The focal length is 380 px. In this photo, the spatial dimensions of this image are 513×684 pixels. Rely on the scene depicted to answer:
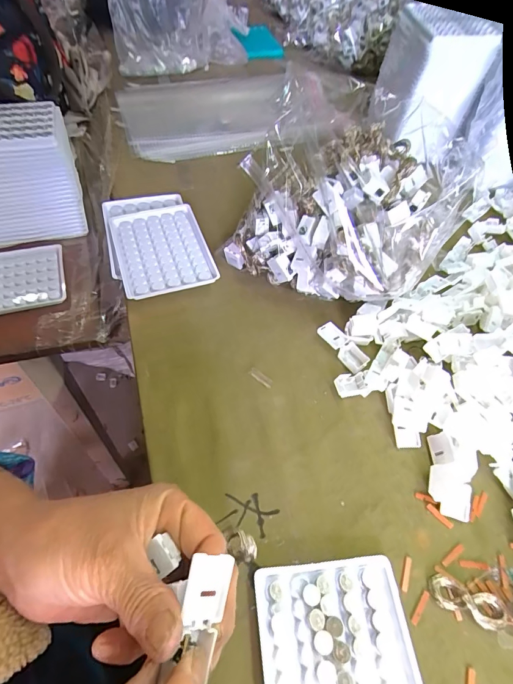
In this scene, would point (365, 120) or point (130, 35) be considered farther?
point (130, 35)

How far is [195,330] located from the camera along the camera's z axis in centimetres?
36.4

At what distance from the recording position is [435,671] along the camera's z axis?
0.24m

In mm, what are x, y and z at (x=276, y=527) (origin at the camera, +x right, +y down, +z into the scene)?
(14, 134, 276)

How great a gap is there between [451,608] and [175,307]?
323 millimetres

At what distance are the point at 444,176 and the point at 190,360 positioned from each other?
309 millimetres

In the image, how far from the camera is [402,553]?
0.27 m

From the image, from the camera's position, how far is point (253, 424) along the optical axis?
1.042ft

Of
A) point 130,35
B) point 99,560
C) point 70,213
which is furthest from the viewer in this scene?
point 130,35

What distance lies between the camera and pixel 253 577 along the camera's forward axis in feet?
0.83

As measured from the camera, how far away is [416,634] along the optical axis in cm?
24.6

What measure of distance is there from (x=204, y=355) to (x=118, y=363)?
2.767ft

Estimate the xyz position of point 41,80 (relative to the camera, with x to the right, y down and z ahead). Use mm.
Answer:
(-309, -375, 546)

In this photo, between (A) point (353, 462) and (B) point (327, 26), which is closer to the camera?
(A) point (353, 462)

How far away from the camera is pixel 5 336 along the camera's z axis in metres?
0.40

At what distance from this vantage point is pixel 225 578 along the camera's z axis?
0.564ft

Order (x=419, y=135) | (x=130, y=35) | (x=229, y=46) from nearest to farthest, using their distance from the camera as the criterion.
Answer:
(x=419, y=135)
(x=130, y=35)
(x=229, y=46)

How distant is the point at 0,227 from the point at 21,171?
8.0 centimetres

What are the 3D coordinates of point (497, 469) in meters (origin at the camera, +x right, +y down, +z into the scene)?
(0.194, 0.103, 0.306)

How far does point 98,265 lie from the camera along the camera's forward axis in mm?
455

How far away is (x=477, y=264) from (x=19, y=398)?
1.13 m

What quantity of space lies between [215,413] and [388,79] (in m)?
0.53

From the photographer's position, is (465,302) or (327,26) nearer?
(465,302)
